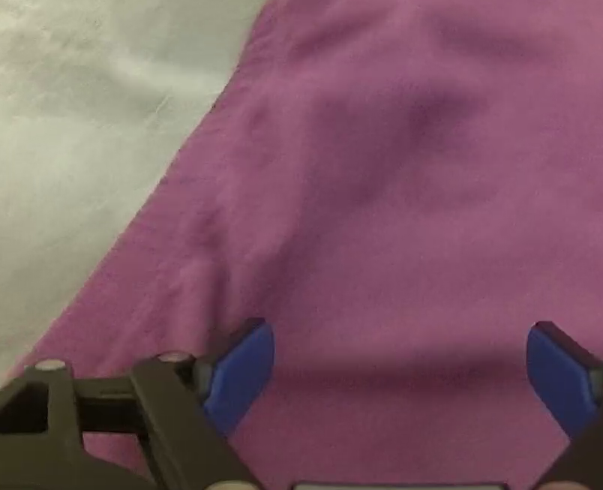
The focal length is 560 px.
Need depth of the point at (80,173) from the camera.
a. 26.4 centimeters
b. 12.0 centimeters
a
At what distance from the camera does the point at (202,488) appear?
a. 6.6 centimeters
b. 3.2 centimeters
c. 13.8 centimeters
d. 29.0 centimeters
a
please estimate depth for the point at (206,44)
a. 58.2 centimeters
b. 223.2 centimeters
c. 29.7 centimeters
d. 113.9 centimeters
c
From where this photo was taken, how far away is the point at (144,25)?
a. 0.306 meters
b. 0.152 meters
a
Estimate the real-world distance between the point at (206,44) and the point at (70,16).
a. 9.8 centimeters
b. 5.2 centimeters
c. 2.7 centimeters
a
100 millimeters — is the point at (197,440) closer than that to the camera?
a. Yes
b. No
a
